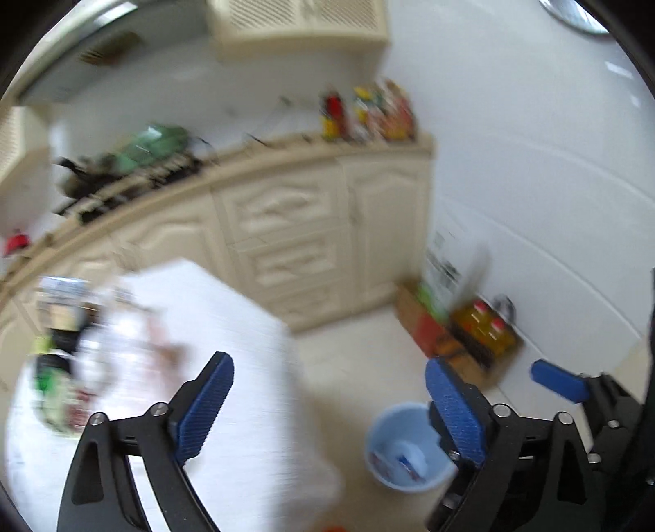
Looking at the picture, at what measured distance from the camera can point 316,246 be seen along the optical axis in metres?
0.845

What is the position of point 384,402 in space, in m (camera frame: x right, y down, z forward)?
(0.200, 0.431, 0.866)

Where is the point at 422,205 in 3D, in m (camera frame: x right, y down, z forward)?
(0.347, -0.295, 0.889)

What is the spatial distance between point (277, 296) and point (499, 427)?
875 millimetres

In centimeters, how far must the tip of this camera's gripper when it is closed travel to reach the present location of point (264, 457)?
9.6

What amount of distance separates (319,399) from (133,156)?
1057 mm

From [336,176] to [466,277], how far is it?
51.9 centimetres

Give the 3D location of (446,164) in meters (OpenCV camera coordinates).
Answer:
(0.439, -0.454, 0.825)

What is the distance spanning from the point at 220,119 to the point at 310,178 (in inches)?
26.39

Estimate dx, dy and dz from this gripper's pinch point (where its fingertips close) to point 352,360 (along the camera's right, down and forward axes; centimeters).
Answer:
(9.4, 27.8, 90.6)

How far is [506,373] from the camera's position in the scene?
77.7 cm

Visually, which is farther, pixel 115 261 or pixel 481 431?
pixel 115 261

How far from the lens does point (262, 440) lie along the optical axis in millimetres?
155

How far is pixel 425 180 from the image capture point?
32.84 inches

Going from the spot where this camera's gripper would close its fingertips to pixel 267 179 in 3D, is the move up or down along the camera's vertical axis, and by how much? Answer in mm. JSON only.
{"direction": "up", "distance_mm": 332}

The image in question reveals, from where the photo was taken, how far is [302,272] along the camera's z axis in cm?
88.3

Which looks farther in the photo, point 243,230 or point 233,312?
point 243,230

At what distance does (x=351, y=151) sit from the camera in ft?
2.313

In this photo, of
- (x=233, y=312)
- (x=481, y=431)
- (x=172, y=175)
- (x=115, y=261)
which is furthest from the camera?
(x=172, y=175)

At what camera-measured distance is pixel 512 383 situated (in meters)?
0.748

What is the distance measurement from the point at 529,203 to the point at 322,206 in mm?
633

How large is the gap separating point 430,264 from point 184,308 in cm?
101.0

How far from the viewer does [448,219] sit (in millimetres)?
922

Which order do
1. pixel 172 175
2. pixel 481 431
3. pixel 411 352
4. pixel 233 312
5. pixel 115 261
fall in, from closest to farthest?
1. pixel 481 431
2. pixel 233 312
3. pixel 115 261
4. pixel 172 175
5. pixel 411 352

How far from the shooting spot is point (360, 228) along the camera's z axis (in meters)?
0.861

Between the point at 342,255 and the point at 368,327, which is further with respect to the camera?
the point at 368,327

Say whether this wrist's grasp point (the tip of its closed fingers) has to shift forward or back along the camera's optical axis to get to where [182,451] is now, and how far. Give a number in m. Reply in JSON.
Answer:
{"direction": "back", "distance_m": 0.078}
